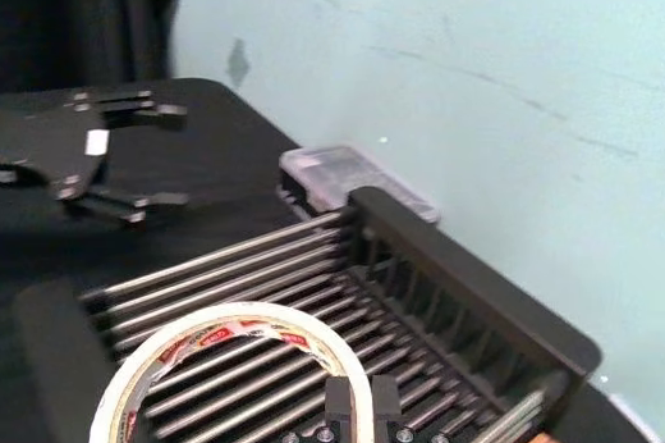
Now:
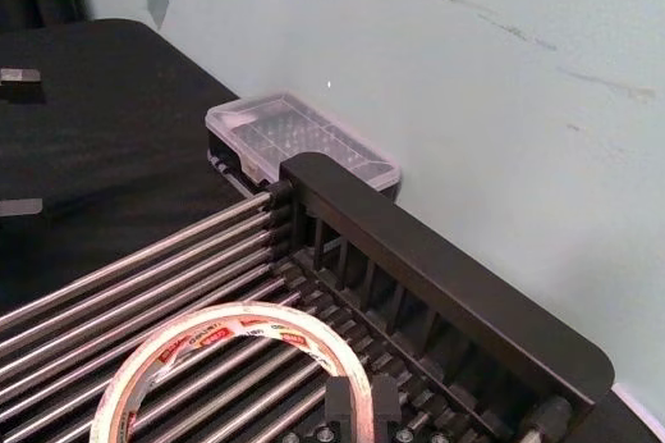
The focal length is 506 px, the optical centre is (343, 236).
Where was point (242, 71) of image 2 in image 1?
[308, 126]
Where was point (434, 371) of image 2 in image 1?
[461, 363]
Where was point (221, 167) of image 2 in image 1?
[290, 199]
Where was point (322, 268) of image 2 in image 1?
[373, 280]
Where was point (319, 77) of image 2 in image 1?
[376, 134]
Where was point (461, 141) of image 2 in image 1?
[491, 188]
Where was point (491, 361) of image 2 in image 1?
[507, 350]
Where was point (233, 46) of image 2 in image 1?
[303, 106]
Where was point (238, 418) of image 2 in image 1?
[303, 381]
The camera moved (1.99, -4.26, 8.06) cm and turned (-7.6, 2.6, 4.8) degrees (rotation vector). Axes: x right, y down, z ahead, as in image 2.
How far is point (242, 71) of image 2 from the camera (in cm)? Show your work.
Match in image 1: (308, 126)
Lens distortion: small
With the camera's turn undone = (308, 126) rotated by (7.6, -2.6, -4.8) degrees = (271, 57)
Disparity in x = 271 - 242 = 29 px
Pixels from centre = 271 - 343 = -72 px
Depth = (focal length * move right - pixels from centre * move ahead) / disparity = (506 * 1.99 - (-72) * 8.06) / 29 = (1006.94 - (-580.32)) / 29 = 1587.26 / 29 = 54.7 cm
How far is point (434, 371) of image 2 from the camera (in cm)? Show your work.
Match in image 1: (461, 363)
Lens distortion: small
With the camera's turn undone = (461, 363) rotated by (7.6, -2.6, -4.8) degrees = (442, 284)
Disparity in y = 284 - 371 = -87 px
Pixels from centre = 284 - 236 = 48 px
Depth = (focal length * move down - pixels from centre * move ahead) / disparity = (506 * (-4.26) - 48 * 8.06) / (-87) = (-2155.56 - 386.88) / (-87) = -2542.44 / (-87) = 29.2 cm
